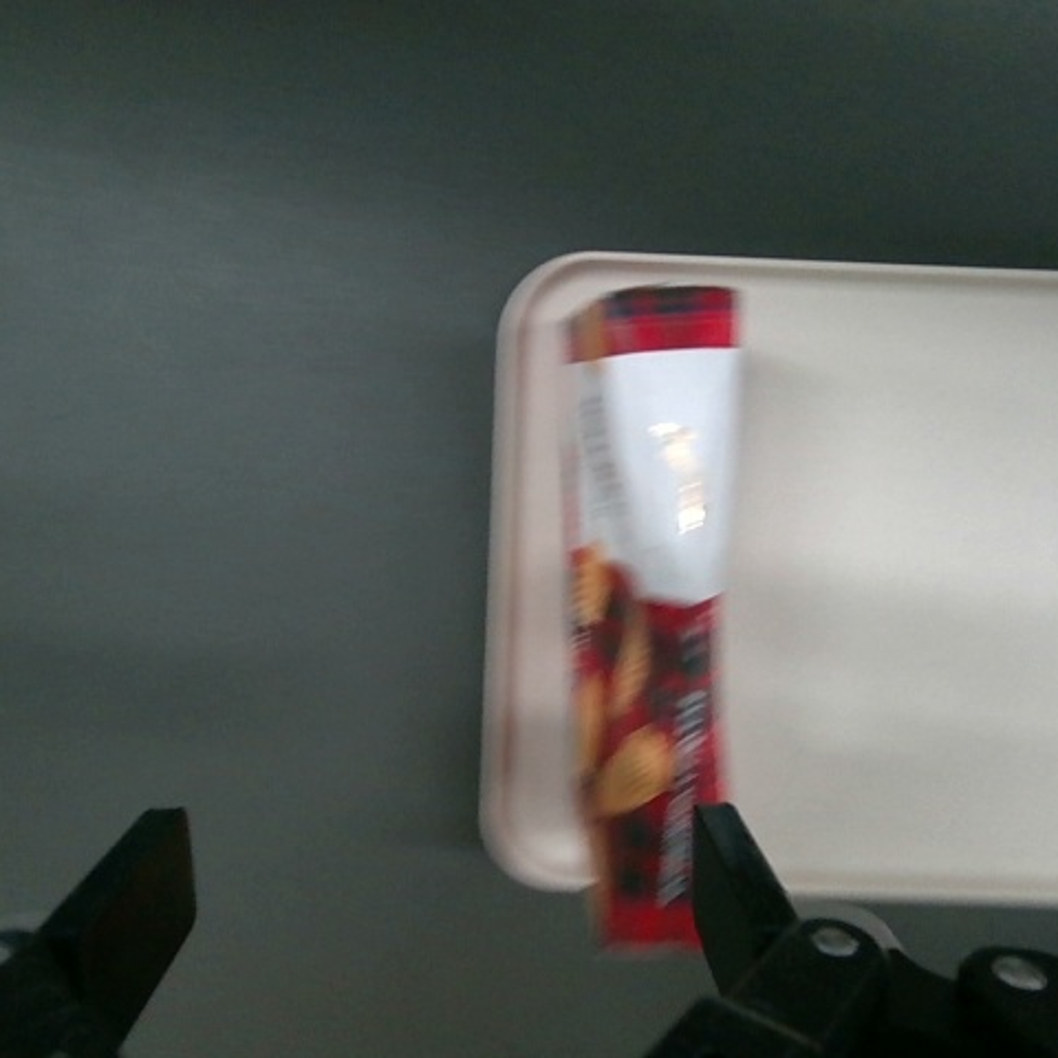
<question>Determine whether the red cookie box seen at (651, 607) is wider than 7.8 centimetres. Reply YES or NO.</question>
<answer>NO</answer>
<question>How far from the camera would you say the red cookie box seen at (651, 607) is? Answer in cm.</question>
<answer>28.2</answer>
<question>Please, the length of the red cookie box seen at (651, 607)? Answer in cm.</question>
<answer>21.7</answer>
